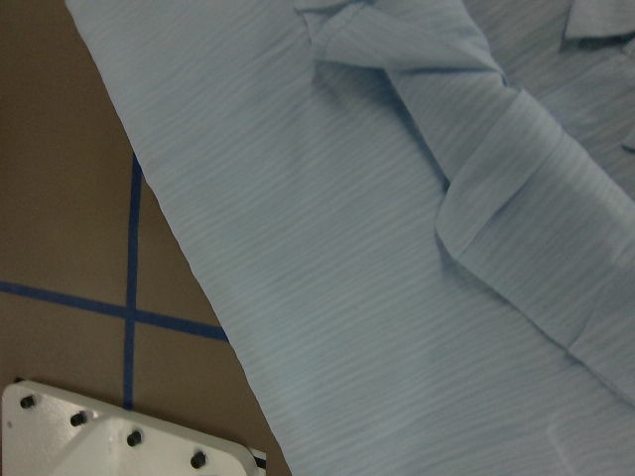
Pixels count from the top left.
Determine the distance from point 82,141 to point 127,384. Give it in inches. approx. 7.9 inches
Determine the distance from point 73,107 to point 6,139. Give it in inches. approx. 3.3 inches
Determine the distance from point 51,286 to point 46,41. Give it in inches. approx. 8.1 inches
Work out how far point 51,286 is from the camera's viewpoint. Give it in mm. approx. 394 millimeters
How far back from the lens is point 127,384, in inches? approx. 14.7 inches
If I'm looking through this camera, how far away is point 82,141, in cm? approx. 37.2 centimeters
